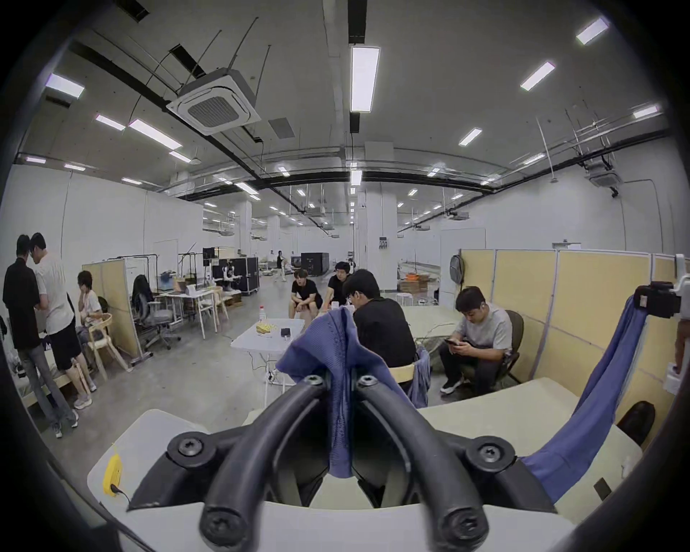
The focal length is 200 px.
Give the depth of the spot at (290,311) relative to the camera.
3.406 meters.

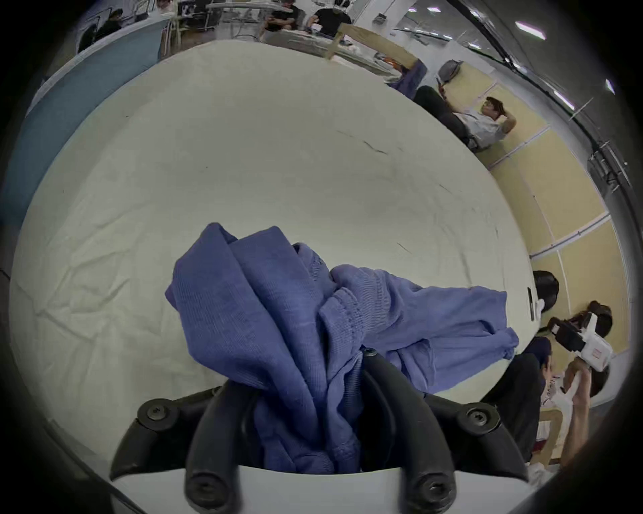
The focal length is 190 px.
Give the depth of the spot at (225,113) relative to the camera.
0.198 meters.

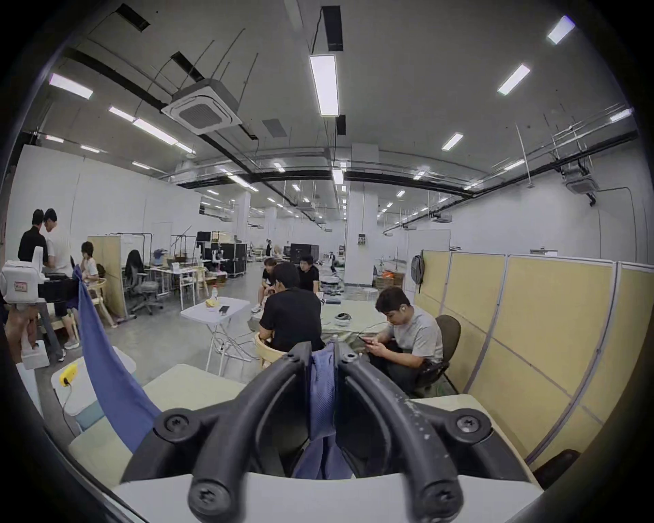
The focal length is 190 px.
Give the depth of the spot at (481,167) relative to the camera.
5.600 meters.

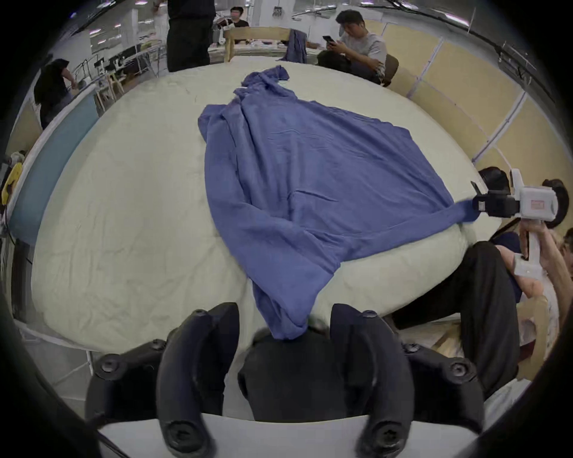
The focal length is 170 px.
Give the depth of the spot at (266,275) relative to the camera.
0.153 meters.

